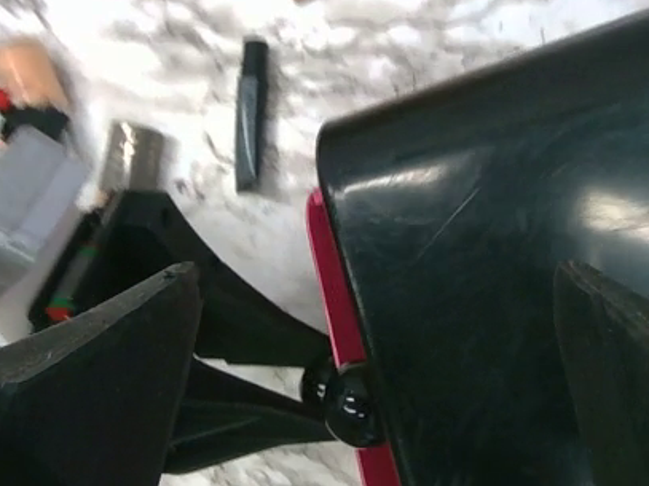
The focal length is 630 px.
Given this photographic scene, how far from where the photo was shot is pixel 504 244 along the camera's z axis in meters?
0.175

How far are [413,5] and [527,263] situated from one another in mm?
257

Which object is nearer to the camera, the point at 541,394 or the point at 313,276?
the point at 541,394

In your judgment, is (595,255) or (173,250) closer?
(595,255)

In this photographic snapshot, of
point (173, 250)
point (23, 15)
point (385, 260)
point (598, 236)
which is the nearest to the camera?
point (598, 236)

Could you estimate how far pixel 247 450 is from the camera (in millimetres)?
286

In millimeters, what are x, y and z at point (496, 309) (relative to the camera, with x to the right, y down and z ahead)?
(49, 19, 176)

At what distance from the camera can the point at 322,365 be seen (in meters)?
0.287

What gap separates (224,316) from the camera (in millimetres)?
285

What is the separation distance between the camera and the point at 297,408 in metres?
0.268

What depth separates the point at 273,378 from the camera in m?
0.395

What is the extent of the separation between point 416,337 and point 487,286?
0.083ft

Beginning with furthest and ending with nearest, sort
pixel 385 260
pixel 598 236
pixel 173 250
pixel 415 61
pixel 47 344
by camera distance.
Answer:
pixel 415 61
pixel 173 250
pixel 385 260
pixel 598 236
pixel 47 344

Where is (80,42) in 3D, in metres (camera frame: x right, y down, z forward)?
(-0.173, -0.144, 0.458)

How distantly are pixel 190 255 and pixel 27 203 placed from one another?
0.282 ft

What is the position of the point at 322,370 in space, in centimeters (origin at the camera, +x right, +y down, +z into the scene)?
(0.0, 5.6, 28.5)

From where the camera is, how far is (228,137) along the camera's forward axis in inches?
16.37

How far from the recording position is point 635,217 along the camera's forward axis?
16.4cm

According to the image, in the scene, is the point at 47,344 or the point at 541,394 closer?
the point at 47,344

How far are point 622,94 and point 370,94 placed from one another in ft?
0.759

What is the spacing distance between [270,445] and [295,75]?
0.229 meters

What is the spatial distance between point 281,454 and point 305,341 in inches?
5.23

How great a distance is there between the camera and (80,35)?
0.459 metres
